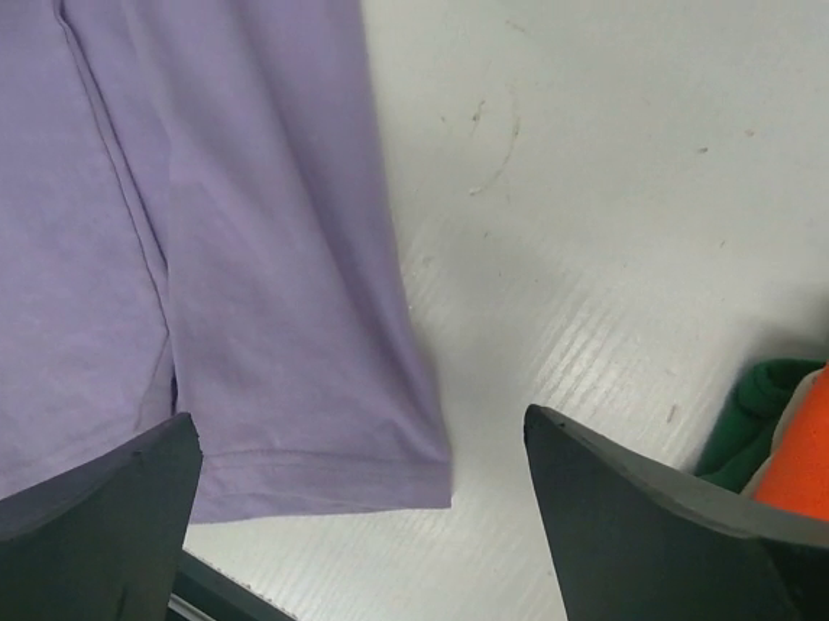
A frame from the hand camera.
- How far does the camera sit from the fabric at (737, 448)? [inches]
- 8.3 in
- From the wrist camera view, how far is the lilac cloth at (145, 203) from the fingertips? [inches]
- 6.2 in
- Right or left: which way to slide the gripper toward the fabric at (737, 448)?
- Right
